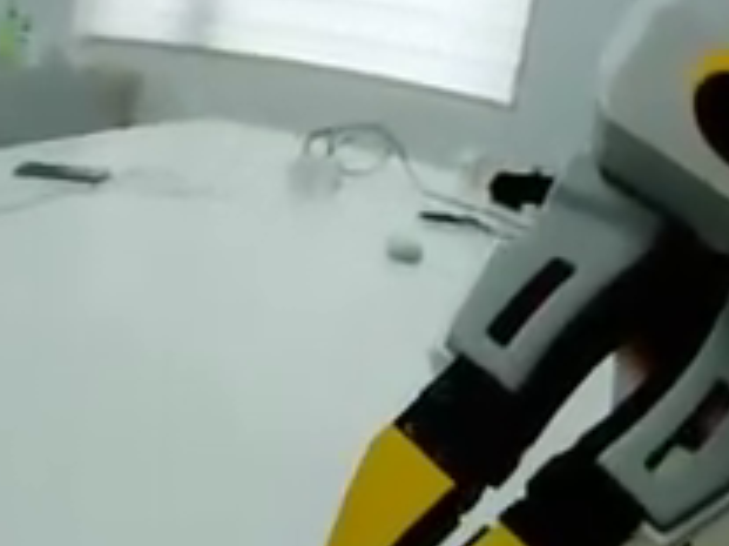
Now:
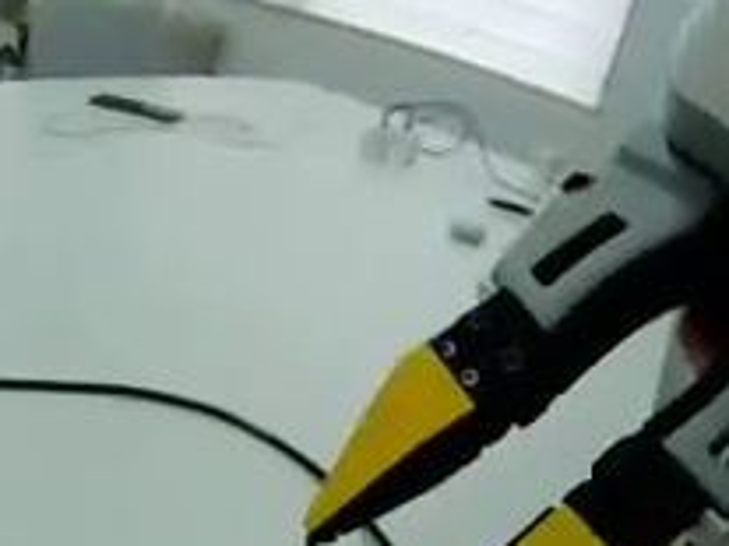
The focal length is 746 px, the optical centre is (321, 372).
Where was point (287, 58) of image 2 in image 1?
[199, 97]
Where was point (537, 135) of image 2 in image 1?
[456, 139]
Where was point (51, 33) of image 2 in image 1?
out of view
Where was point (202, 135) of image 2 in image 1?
[129, 191]
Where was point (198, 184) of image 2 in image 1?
[134, 244]
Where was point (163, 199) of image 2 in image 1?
[102, 264]
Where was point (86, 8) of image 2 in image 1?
out of view
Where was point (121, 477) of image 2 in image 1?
out of view
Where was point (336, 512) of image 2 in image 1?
out of view
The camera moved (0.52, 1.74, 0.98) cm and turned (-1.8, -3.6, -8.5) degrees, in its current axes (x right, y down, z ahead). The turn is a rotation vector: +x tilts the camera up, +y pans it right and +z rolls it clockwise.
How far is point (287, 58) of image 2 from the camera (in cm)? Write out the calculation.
Match in image 1: (199, 97)
Lens distortion: too large to triangulate
Depth by eye ≈ 256.8 cm
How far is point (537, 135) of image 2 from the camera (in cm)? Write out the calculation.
Match in image 1: (456, 139)
Lens distortion: too large to triangulate
Depth by eye ≈ 222.3 cm
